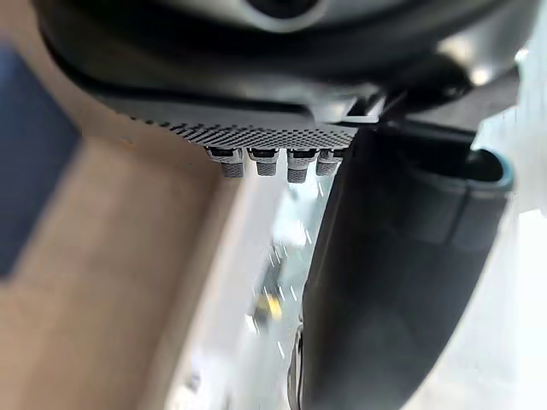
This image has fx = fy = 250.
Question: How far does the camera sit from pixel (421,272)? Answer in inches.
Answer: 1.8 in

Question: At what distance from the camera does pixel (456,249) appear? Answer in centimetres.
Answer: 4.3 cm

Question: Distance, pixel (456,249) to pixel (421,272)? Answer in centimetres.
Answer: 0.7 cm

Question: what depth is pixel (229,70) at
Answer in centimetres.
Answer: 4.2 cm

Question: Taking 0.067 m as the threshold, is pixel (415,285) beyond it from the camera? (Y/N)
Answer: N

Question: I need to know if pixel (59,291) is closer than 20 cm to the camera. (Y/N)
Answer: N

